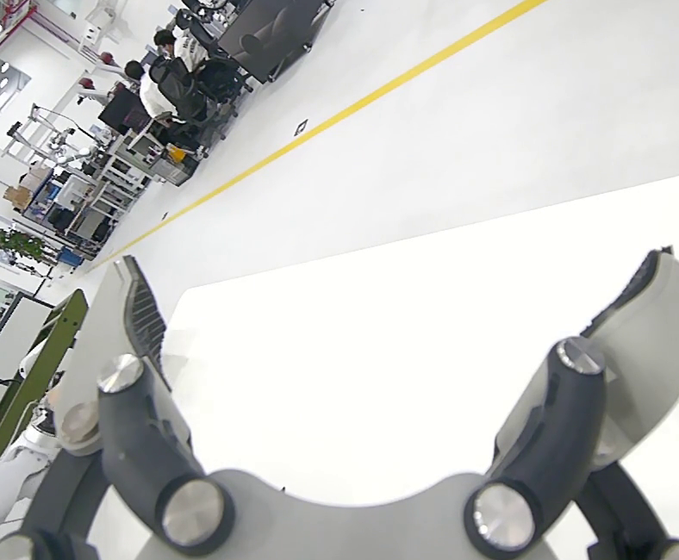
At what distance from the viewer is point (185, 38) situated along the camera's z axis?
3194mm

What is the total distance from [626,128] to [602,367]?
1.18m

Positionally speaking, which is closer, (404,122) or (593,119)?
(593,119)

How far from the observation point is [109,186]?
4550 mm

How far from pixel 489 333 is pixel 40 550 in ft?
1.06

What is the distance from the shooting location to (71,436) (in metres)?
0.09

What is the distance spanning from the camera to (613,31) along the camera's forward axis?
1.11m

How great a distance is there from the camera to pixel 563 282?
12.15 inches

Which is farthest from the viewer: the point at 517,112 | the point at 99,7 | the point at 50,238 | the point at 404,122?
the point at 99,7

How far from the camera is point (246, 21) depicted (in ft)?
9.08

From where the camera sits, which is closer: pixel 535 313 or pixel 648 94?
pixel 535 313

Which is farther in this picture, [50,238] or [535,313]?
[50,238]

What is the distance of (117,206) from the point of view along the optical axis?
15.382 ft

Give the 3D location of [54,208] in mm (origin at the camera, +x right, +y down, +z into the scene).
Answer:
(-3079, -768, 4467)

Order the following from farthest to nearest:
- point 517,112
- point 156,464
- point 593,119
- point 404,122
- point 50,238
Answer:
point 50,238 → point 404,122 → point 517,112 → point 593,119 → point 156,464

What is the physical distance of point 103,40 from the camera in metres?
5.97

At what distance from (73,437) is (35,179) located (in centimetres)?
543.6

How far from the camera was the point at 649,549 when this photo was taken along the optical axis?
0.07m

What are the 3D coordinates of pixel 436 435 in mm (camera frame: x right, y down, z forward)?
(79, 128, 346)

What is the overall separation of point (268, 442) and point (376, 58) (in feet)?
7.45

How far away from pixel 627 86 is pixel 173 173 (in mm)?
3560

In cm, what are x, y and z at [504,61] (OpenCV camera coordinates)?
(62.5, -83.1, 143.2)

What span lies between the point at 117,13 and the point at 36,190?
3427 millimetres
